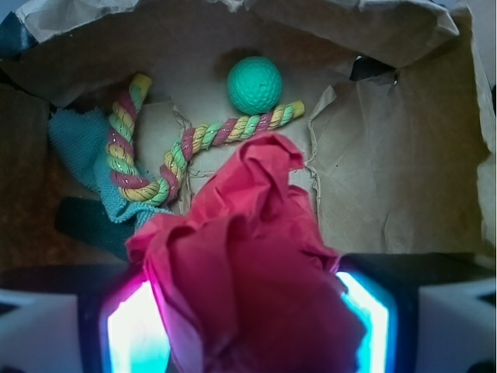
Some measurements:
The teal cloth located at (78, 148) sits 0.193 meters from the camera.
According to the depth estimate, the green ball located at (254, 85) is 0.187 meters from the camera.
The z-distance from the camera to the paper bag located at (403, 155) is 0.194 meters.
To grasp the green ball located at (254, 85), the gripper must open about 0.042 meters.
